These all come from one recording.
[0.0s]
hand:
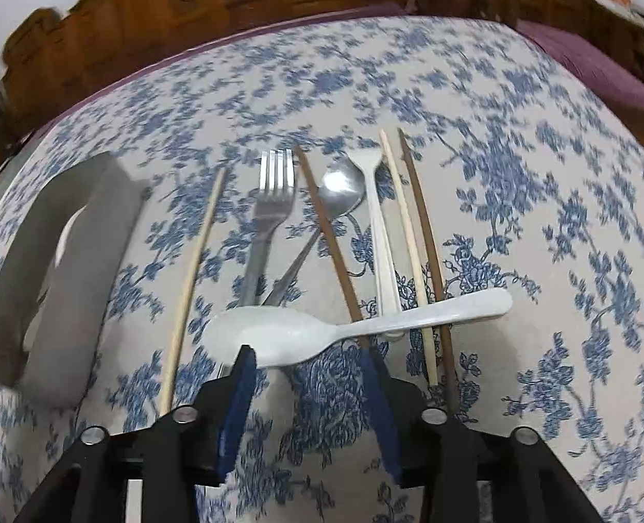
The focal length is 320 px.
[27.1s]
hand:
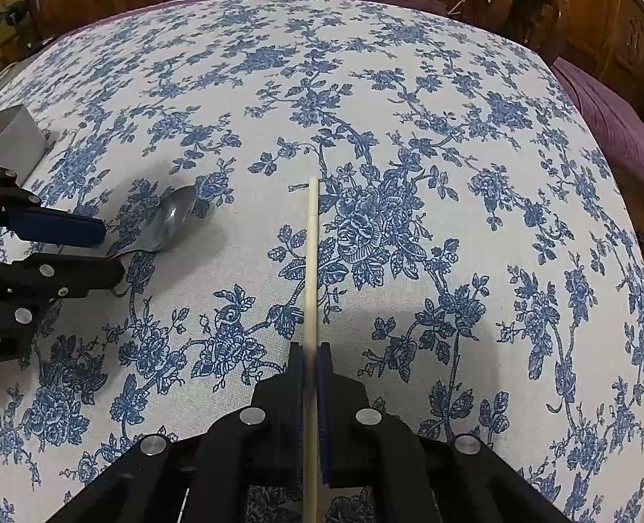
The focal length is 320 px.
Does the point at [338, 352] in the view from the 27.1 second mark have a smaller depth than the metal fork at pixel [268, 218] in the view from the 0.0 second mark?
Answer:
Yes.
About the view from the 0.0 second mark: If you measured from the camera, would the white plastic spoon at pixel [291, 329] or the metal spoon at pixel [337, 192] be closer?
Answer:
The white plastic spoon.
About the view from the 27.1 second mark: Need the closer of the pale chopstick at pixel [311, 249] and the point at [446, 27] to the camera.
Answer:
The pale chopstick at pixel [311, 249].
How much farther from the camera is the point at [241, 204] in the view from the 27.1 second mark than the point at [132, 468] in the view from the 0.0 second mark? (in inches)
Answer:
4.3 inches.
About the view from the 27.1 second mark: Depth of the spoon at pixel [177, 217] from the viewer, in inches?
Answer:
Roughly 5.8 inches.
